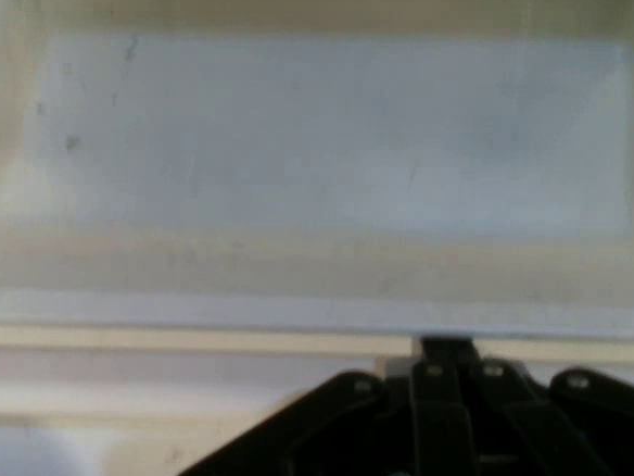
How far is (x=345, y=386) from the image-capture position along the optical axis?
0.13 meters

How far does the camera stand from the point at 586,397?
12.7 centimetres

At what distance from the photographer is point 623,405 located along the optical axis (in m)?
0.12

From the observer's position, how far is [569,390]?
130 mm

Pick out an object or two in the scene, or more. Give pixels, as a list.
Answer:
- door glass (331, 128)
- handle bar (189, 313)

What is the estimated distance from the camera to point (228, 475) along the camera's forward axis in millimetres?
105

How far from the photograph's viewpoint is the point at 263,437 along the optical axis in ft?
0.38

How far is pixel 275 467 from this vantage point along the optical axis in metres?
0.11
